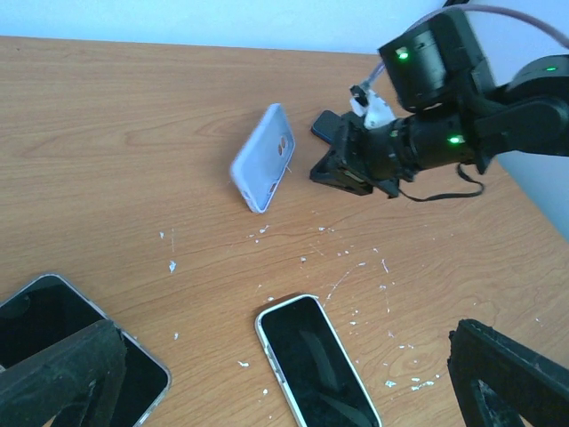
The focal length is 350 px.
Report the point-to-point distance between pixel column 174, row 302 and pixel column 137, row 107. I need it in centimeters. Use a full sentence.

Measured in 3D, the distance from pixel column 174, row 302 to pixel column 137, row 107 is 27.6 centimeters.

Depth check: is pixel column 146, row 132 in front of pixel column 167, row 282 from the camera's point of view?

no

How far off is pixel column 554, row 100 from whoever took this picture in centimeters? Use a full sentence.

The range from the camera to pixel column 554, row 100 is 23.3 centimeters.

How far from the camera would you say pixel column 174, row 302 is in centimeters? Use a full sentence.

Along the camera's viewing axis, pixel column 174, row 302 is 33.9 centimeters out.

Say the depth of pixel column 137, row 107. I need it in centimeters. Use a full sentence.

The estimated depth of pixel column 137, row 107 from the camera is 46.4 centimeters.

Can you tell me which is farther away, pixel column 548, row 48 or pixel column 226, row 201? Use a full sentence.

Between pixel column 548, row 48 and pixel column 226, row 201, the more distant from the lens is pixel column 548, row 48.

